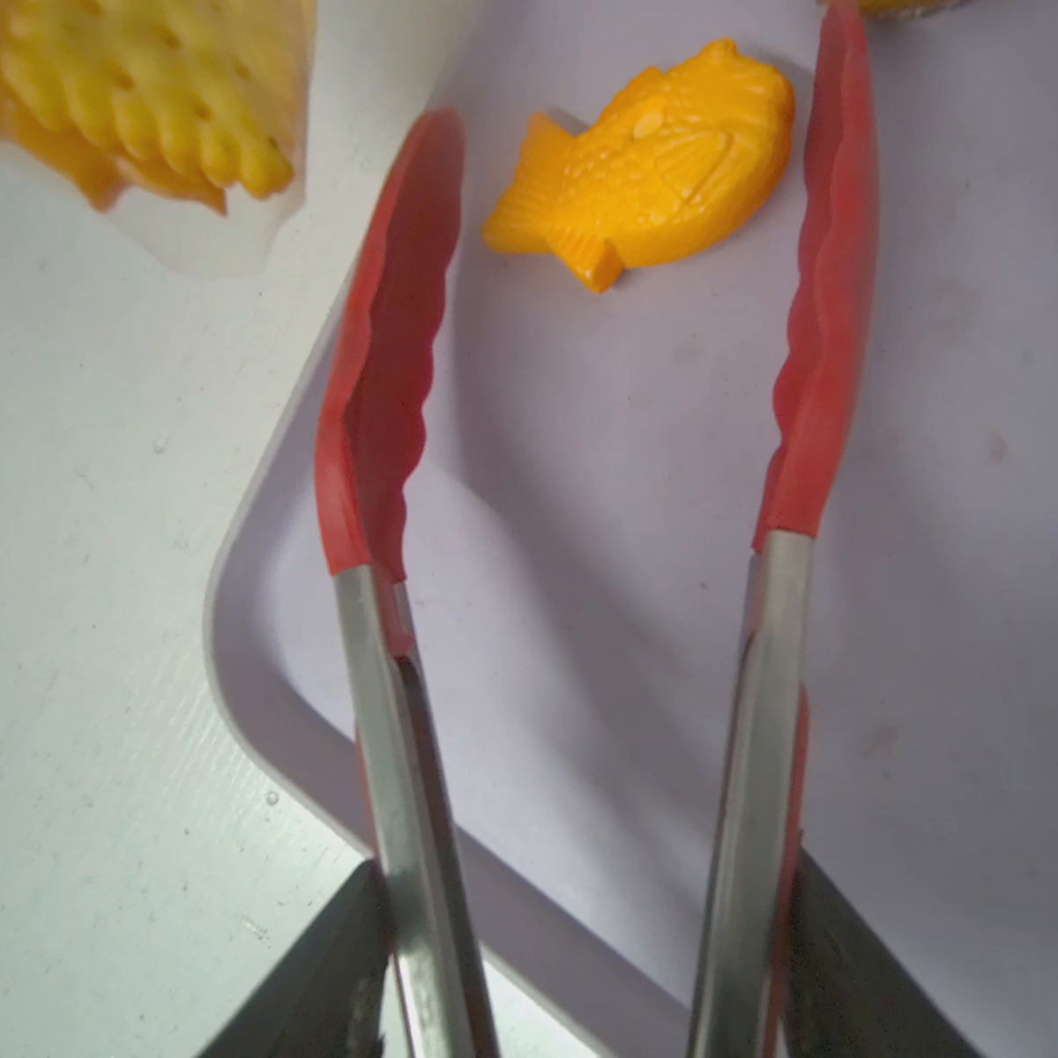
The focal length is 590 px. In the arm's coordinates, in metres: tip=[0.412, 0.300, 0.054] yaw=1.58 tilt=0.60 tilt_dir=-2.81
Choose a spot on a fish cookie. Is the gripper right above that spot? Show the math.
Fish cookie: at (649, 175)
Going straight down, the gripper lands at: (586, 809)
Error right in the image ≈ 0.016 m
Error up in the image ≈ 0.122 m
Image right, in the arm's axes = (cos(yaw), sin(yaw)) = (cos(1.58), sin(1.58)) = (-0.009, 1.000)
Image up, in the arm's axes = (-sin(yaw), cos(yaw)) = (-1.000, -0.009)
Move = error right · image right + error up · image up = 0.016 · (-0.009, 1.000) + 0.122 · (-1.000, -0.009) = (-0.122, 0.015) m
Target = tip + move = (0.412, 0.300) + (-0.122, 0.015) = (0.290, 0.315) m
Length of the move = √((-0.122)² + 0.015²) = 0.123 m
Lined up (within 0.02 m)? 0.123 ≥ 0.02, so no
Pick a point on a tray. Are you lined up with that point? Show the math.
Tray: at (1026, 552)
Going straight down, the gripper lands at: (586, 809)
Error right in the image ≈ 0.085 m
Error up in the image ≈ 0.051 m
Image right, in the arm's axes = (cos(yaw), sin(yaw)) = (cos(1.58), sin(1.58)) = (-0.009, 1.000)
Image up, in the arm's axes = (-sin(yaw), cos(yaw)) = (-1.000, -0.009)
Move = error right · image right + error up · image up = 0.085 · (-0.009, 1.000) + 0.051 · (-1.000, -0.009) = (-0.052, 0.085) m
Target = tip + move = (0.412, 0.300) + (-0.052, 0.085) = (0.360, 0.385) m
Length of the move = √((-0.052)² + 0.085²) = 0.100 m
Lined up (within 0.02 m)? 0.100 ≥ 0.02, so no
